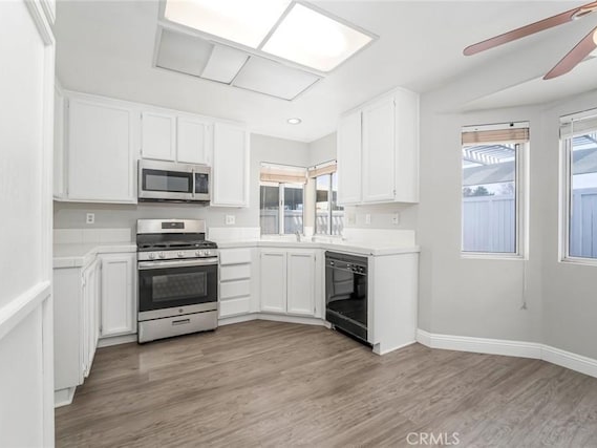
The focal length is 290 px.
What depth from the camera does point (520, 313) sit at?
2.60 metres

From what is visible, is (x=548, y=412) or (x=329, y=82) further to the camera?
(x=329, y=82)

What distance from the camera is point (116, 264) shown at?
2.65 meters

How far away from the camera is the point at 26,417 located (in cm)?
84

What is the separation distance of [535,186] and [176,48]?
121 inches

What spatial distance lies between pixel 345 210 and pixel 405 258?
4.04ft

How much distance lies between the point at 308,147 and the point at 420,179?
212 centimetres

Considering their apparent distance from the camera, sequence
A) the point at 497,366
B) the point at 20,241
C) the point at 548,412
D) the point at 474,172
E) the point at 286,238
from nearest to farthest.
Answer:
the point at 20,241
the point at 548,412
the point at 497,366
the point at 474,172
the point at 286,238

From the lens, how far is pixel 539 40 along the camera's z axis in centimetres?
209

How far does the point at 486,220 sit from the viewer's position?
9.26ft

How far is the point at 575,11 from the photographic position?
123 centimetres

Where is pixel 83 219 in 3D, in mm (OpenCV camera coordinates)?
(-2232, -44, 2957)

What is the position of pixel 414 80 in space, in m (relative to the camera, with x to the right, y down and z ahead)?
(1.02, -1.26, 2.61)

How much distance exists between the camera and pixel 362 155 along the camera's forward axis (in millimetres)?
3120

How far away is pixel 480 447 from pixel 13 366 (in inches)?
79.4

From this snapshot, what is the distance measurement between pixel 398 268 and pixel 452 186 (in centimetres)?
90

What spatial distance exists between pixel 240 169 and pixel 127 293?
1.82 metres

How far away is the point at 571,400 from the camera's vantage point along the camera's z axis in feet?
6.45

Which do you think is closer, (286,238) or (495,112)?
(495,112)

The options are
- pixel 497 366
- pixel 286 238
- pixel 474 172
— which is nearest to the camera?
pixel 497 366

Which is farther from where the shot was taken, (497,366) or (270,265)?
(270,265)

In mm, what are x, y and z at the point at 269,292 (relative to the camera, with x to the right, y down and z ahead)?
(-344, 788, 3380)

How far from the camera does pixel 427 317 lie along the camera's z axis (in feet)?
9.29
